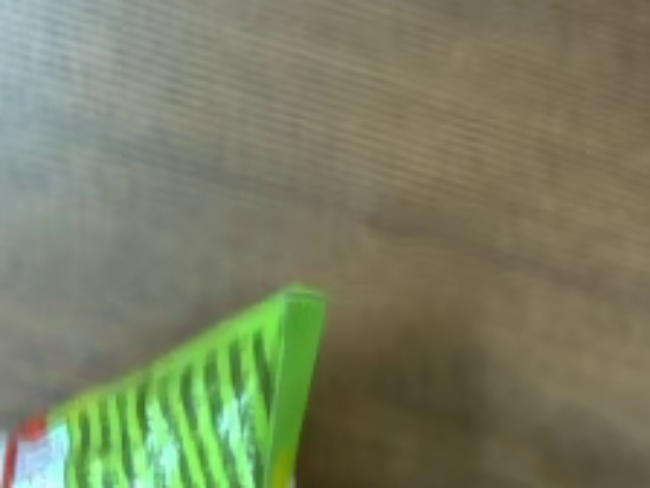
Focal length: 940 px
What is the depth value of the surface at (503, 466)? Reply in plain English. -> The distance between the lens and the surface at (503, 466) is 20.4cm.
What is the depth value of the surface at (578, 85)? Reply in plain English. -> The distance between the lens and the surface at (578, 85) is 19.5cm.
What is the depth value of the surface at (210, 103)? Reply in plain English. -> The distance between the lens and the surface at (210, 103) is 20.7cm.
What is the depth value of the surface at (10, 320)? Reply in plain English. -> The distance between the lens and the surface at (10, 320) is 21.8cm.
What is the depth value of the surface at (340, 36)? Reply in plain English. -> The distance between the lens and the surface at (340, 36) is 20.2cm.
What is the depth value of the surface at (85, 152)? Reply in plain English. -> The distance between the lens and the surface at (85, 152) is 21.2cm.
